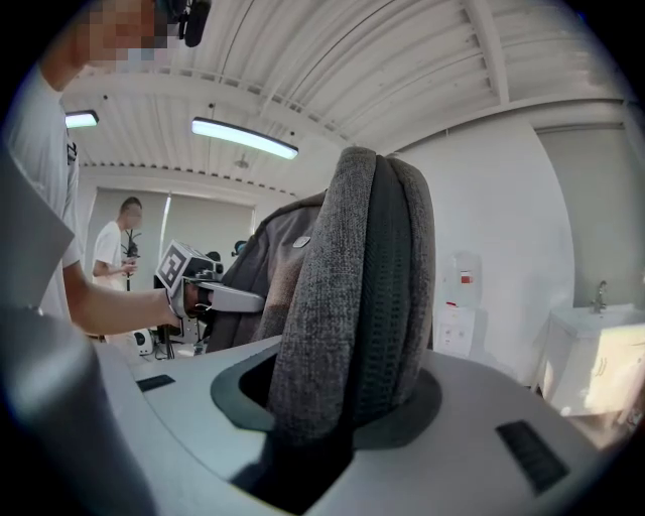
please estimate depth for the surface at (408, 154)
Maybe 1.587 metres.
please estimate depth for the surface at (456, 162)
Maybe 1.151 metres.
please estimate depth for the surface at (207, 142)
Maybe 1.497 metres.
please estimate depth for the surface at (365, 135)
Maybe 1.625 metres.
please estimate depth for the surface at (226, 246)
Maybe 2.659 metres.
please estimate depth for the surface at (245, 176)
Maybe 2.498 metres.
